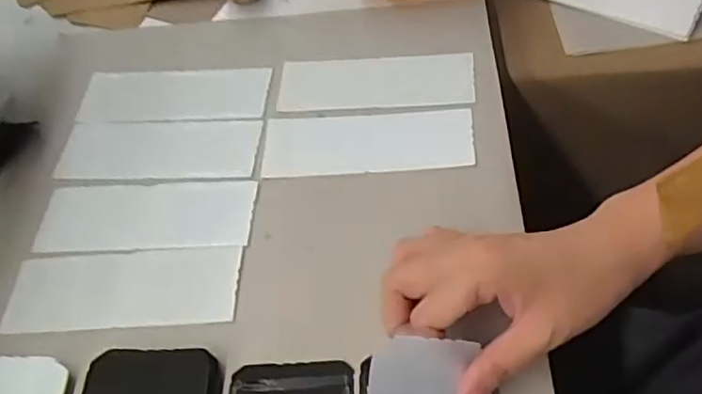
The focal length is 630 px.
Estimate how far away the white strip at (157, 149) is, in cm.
46.1
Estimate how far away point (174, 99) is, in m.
0.486
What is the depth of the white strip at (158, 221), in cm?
42.8
